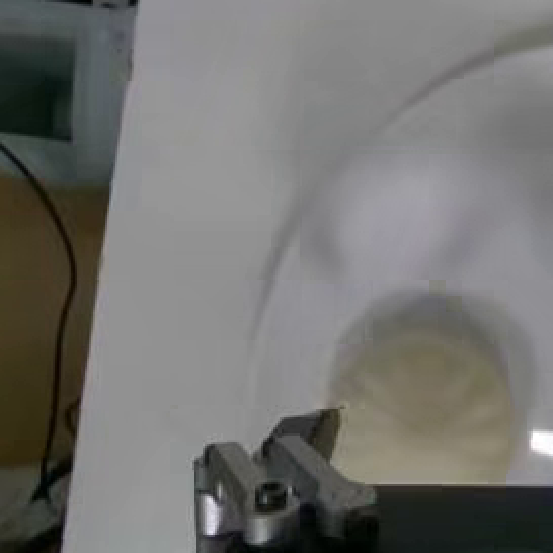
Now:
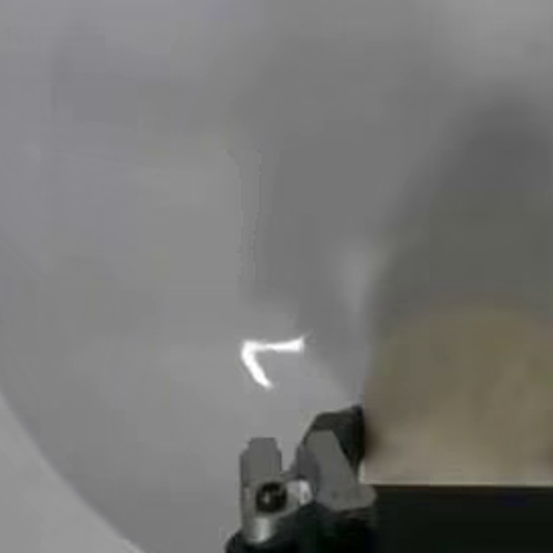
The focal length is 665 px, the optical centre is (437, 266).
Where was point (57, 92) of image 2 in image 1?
[334, 330]
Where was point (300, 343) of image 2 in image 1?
hidden
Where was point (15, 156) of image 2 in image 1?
[298, 376]
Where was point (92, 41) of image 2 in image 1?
[363, 294]
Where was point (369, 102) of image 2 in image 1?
out of view
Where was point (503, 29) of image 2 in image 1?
out of view
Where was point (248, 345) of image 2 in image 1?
hidden
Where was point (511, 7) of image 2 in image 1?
out of view
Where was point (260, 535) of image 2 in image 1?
on the gripper
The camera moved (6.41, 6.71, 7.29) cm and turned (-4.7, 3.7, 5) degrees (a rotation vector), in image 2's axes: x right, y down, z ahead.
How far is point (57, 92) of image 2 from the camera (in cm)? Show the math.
Match in image 1: (334, 330)
Lens distortion: small
Corrected for the turn = (334, 330) rotated by (4.7, -3.7, -5) degrees = (294, 286)
Disparity in x = 294 - 57 = 237 px
Pixels from centre = 294 - 437 = -143 px
Depth = (focal length * move right - pixels from centre * move ahead) / disparity = (665 * 6.41 - (-143) * 7.29) / 237 = (4262.65 - (-1042.47)) / 237 = 5305.12 / 237 = 22.4 cm
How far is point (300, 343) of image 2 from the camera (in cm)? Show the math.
Match in image 1: hidden, so can't triangulate
Depth by eye: about 24.1 cm
